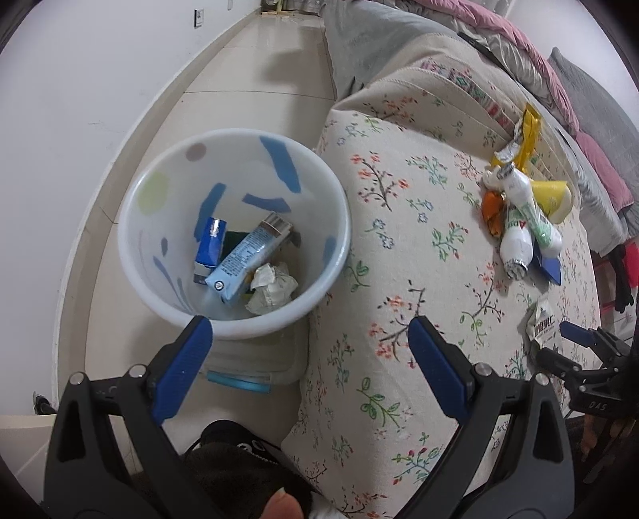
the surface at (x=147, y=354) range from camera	36.5 cm
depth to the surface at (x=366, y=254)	16.7 cm
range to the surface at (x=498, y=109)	20.7 cm
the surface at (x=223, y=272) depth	24.8 cm
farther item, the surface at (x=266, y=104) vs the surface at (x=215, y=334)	the surface at (x=266, y=104)
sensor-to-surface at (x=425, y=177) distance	20.9 cm
